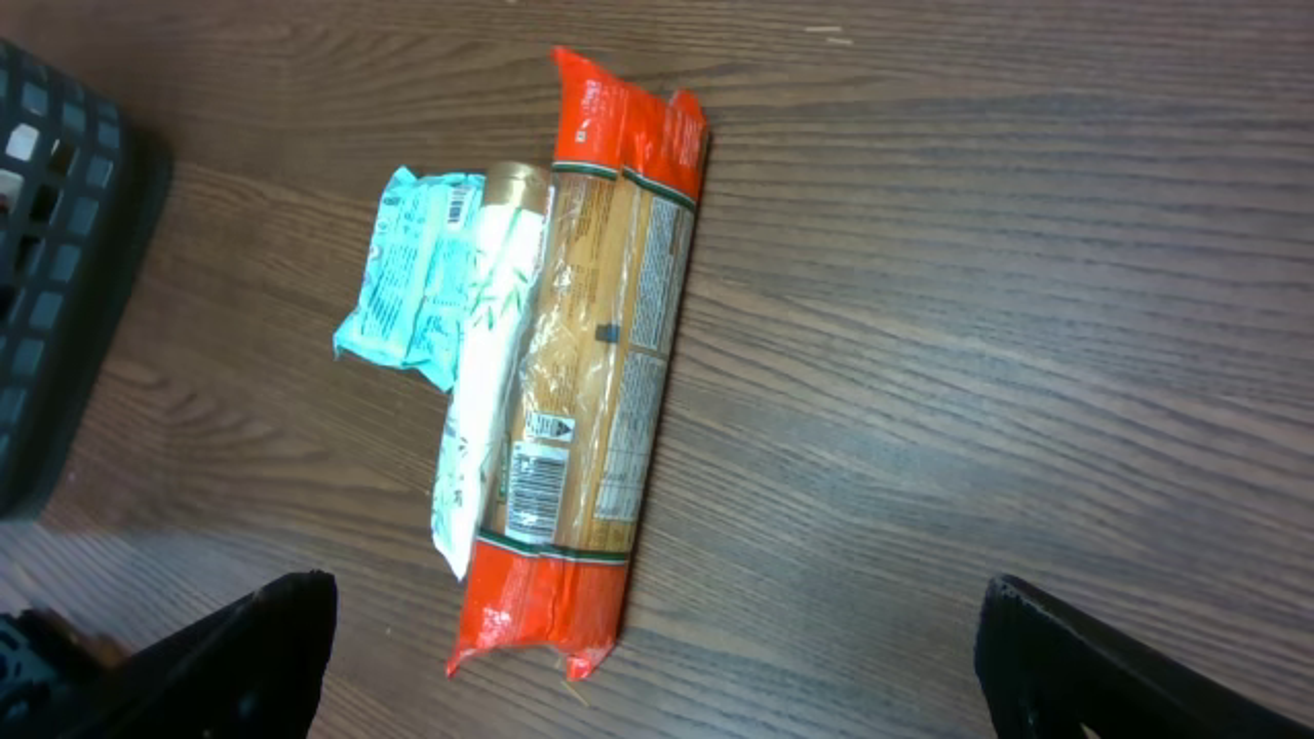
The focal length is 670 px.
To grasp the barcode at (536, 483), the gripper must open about 0.9 inches.
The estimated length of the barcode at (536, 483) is 1.7 inches.
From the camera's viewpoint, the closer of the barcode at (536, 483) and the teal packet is the barcode.
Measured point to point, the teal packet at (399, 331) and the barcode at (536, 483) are 5.5 inches apart.
